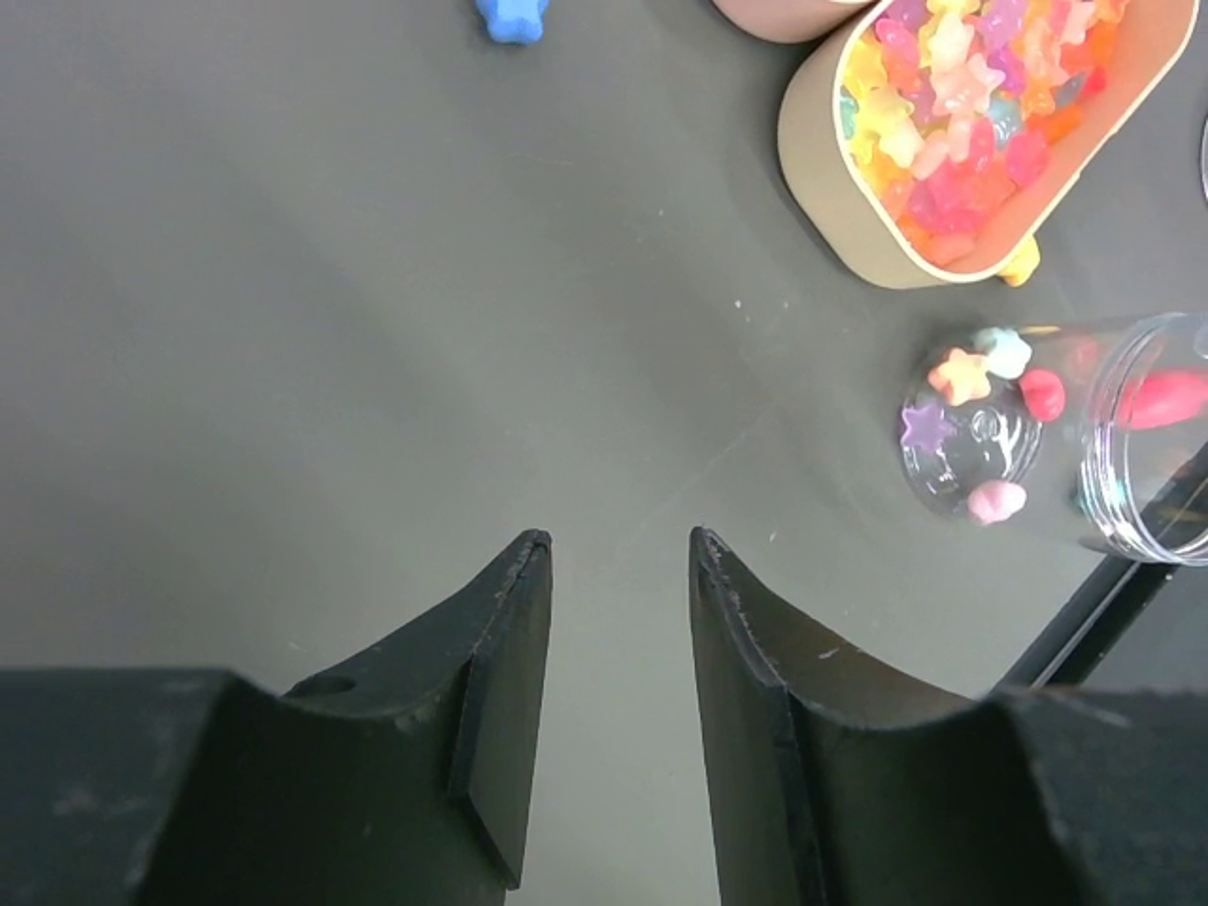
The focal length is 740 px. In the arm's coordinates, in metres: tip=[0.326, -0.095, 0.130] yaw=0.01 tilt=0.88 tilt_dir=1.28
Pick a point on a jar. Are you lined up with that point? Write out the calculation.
Jar: at (1086, 444)
Going straight down, the gripper lands at: (513, 495)
Gap right in the picture ≈ 0.173 m
Gap up in the picture ≈ 0.016 m
Picture right, in the arm's axes = (cos(yaw), sin(yaw)) = (cos(0.01), sin(0.01)) = (1.000, 0.010)
Picture up, in the arm's axes = (-sin(yaw), cos(yaw)) = (-0.010, 1.000)
Move = gap right · picture right + gap up · picture up = 0.173 · (1.000, 0.010) + 0.016 · (-0.010, 1.000) = (0.173, 0.018) m
Target = tip + move = (0.326, -0.095) + (0.173, 0.018) = (0.499, -0.077) m
Distance to move = √(0.173² + 0.018²) = 0.174 m
Lined up (within 0.02 m)? 0.174 ≥ 0.02, so no
